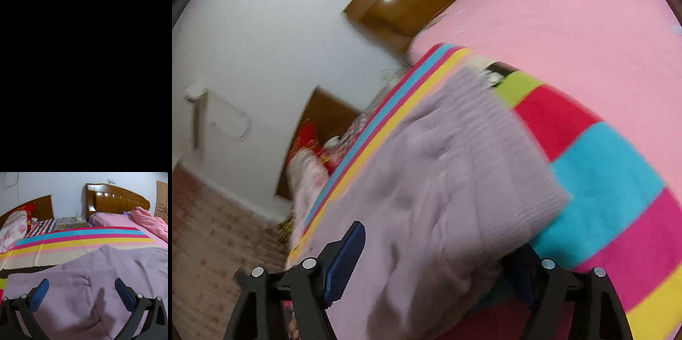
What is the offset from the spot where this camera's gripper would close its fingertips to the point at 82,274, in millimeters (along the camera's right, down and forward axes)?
(0, -6, 6)

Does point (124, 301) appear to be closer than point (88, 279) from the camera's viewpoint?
Yes

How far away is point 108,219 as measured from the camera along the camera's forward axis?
90.6 cm

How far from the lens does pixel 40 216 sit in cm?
114.7

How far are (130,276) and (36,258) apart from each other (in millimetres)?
293

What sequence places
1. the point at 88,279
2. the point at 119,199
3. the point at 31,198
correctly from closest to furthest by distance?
1. the point at 88,279
2. the point at 31,198
3. the point at 119,199

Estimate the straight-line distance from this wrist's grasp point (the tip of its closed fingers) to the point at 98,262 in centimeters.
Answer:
8.8

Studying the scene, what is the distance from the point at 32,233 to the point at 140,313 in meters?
1.12

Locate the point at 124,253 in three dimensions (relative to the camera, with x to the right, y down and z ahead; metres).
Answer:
(0.129, -0.009, 0.234)

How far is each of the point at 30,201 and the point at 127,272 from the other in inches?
62.63

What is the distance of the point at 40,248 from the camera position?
28.3 cm

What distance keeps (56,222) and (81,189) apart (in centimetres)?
74.1

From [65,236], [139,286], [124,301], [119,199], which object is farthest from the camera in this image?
[119,199]

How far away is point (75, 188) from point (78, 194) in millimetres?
140

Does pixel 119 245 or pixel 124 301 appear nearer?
pixel 124 301

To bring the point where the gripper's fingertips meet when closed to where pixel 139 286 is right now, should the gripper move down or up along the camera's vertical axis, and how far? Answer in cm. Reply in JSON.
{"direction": "down", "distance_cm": 3.6}

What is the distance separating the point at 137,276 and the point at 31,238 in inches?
19.02

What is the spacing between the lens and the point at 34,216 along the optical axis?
1093mm

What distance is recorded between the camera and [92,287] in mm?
120

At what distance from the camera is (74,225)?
1.05 meters

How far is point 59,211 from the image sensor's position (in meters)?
1.23

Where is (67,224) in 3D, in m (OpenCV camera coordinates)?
(-0.227, -0.441, 1.041)

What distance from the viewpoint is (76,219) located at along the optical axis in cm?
117.0

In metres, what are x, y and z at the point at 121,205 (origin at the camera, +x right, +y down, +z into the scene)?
(0.735, -0.987, 1.194)

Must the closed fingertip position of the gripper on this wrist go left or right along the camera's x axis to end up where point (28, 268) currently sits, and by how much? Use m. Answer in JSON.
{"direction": "left", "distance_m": 0.171}

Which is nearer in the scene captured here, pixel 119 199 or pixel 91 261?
pixel 91 261

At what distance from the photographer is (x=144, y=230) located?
0.73 metres
